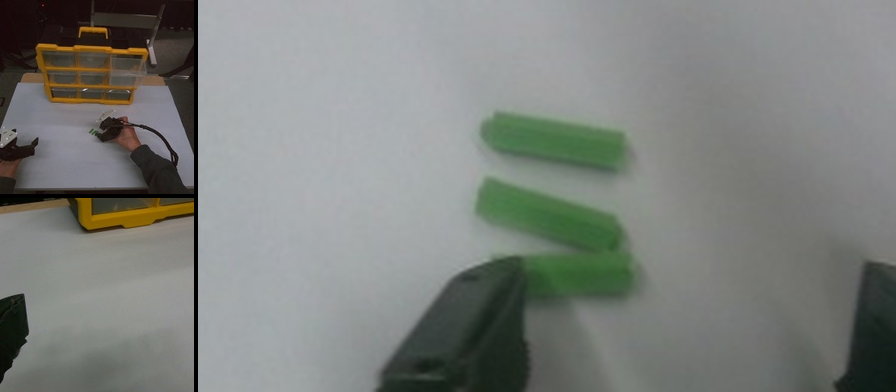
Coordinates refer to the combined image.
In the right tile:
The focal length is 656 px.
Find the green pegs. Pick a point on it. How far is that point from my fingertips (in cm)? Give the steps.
Where the fingertips would meet: pixel (675, 315), depth ≈ 11.2 cm
Green pegs: pixel (554, 209), depth ≈ 11.2 cm
Forward = object depth - fingertip depth = 11.2 - 11.2 = 0.0 cm
Right of the fingertips ≈ -2.1 cm
Down from the fingertips ≈ -1.8 cm
Straight-line distance = √(forward² + right² + down²) = √(0.0² + (-2.1)² + (-1.8)²) = 2.8 cm
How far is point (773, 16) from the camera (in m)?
0.13
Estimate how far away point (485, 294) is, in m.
0.08
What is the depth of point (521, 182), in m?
0.12
